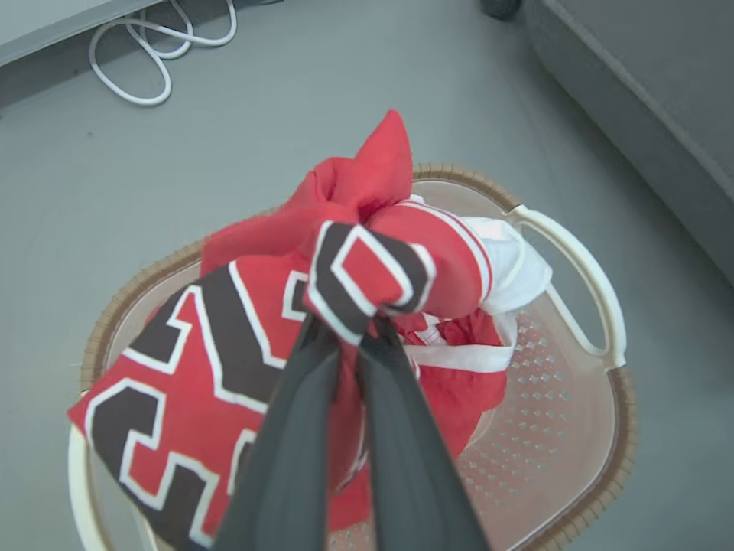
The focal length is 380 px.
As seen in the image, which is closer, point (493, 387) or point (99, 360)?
point (99, 360)

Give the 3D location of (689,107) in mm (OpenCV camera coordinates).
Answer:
(264, -137, 298)

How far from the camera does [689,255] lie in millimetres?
418

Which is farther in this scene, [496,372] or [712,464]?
[712,464]

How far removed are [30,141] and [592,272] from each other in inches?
22.83

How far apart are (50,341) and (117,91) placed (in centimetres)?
29.8

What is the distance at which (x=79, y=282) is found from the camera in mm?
366

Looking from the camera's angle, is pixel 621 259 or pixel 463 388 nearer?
pixel 463 388

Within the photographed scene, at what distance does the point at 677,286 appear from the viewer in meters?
0.408

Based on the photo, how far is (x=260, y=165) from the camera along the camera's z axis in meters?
0.419

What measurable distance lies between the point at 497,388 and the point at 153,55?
21.23 inches

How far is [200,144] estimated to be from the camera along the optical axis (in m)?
0.423

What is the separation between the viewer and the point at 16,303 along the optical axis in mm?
356

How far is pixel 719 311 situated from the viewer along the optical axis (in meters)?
0.401

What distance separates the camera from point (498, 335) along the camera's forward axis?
23.7 cm

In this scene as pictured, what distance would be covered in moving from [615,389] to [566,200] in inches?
10.88

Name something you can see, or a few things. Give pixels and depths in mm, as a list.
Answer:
- basket (621,414): 214 mm

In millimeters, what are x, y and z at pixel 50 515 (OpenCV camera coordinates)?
(-274, 208, 306)
